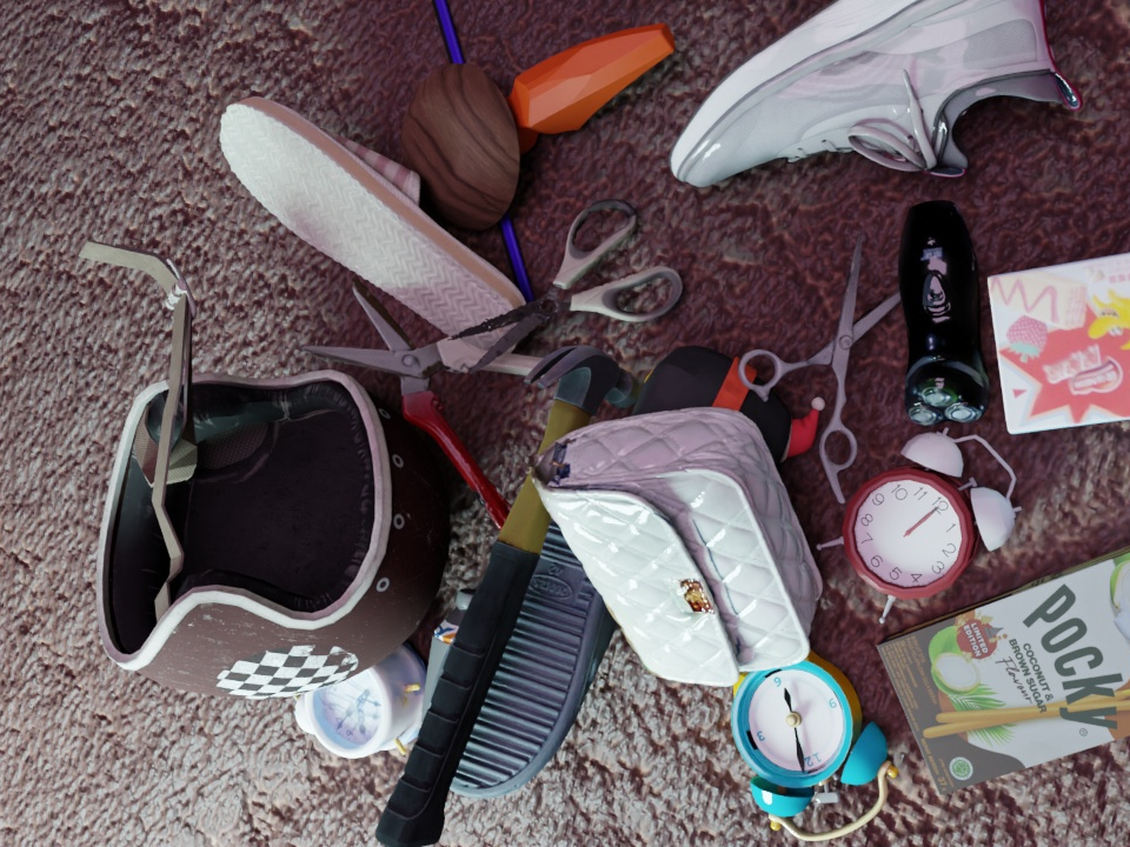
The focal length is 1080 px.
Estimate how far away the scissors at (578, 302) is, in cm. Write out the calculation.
Opposite edges: (447, 340), (635, 210)
Actual size across the view ≈ 15.8 cm
Apparent size = √((635 - 447)² + (340 - 210)²) = 229 px
Depth = focal length × actual size / apparent size = 1080 × 15.8 / 229 = 74.5 cm
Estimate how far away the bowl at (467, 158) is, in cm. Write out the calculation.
Opposite edges: (462, 64), (462, 229)
Actual size across the view ≈ 11.9 cm
Apparent size = 229 - 64 = 165 px
Depth = focal length × actual size / apparent size = 1080 × 11.9 / 165 = 77.9 cm
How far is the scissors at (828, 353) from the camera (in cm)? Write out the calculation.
Opposite edges: (863, 242), (736, 374)
Actual size across the view ≈ 11.7 cm
Apparent size = √((863 - 736)² + (374 - 242)²) = 183 px
Depth = focal length × actual size / apparent size = 1080 × 11.7 / 183 = 69.0 cm
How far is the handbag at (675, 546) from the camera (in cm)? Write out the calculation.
Opposite edges: (623, 417), (730, 686)
Actual size across the view ≈ 18.1 cm
Apparent size = √((730 - 623)² + (686 - 417)²) = 289 px
Depth = focal length × actual size / apparent size = 1080 × 18.1 / 289 = 67.6 cm
